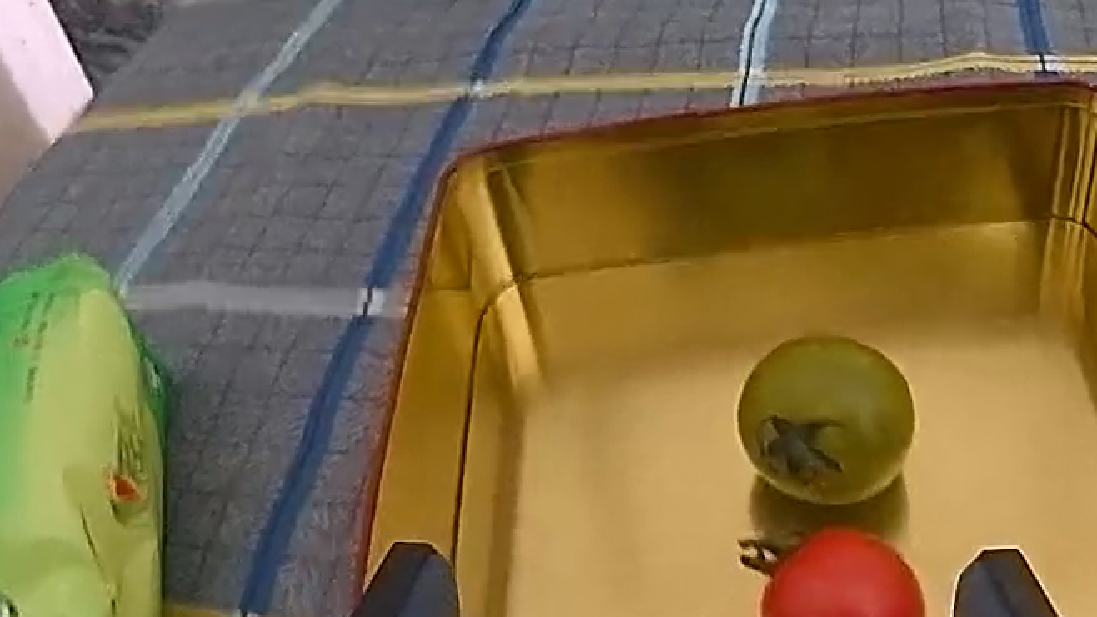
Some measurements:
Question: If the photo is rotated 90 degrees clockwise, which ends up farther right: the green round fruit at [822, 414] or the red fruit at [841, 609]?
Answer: the green round fruit

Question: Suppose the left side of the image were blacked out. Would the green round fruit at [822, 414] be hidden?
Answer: no

